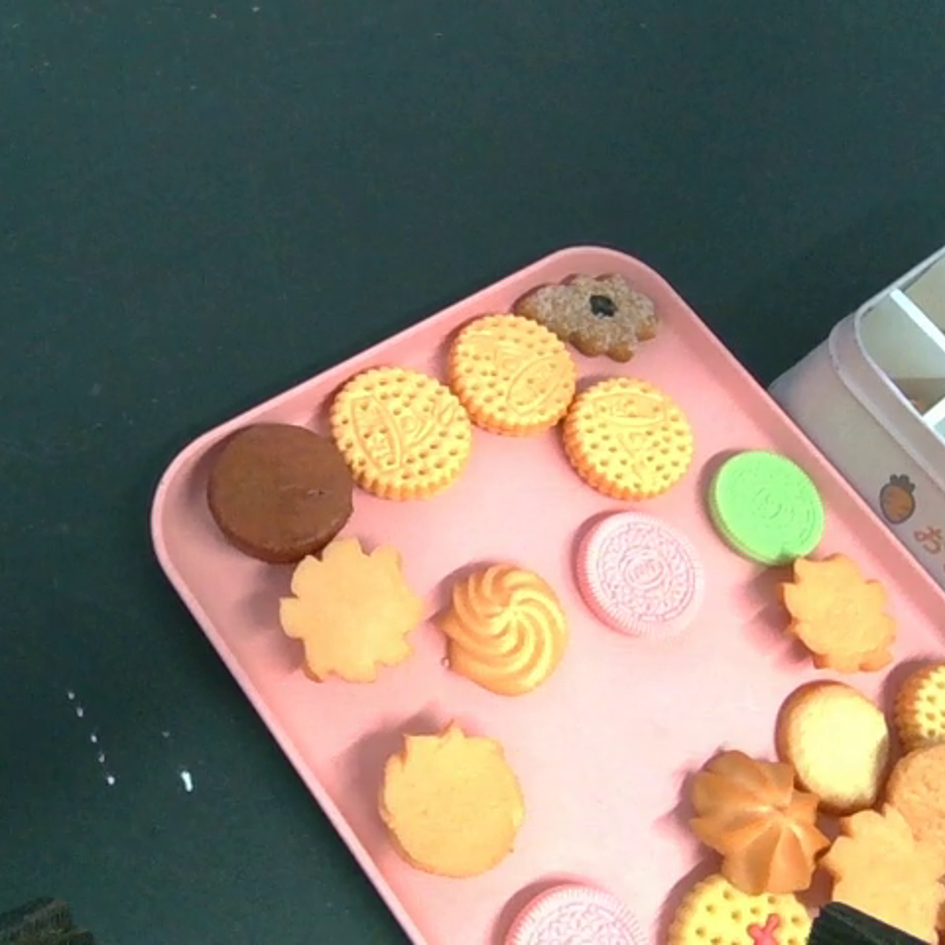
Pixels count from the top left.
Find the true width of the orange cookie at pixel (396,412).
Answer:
4.5 centimeters or so.
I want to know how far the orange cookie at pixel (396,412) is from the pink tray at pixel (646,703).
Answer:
approx 12.5 centimeters
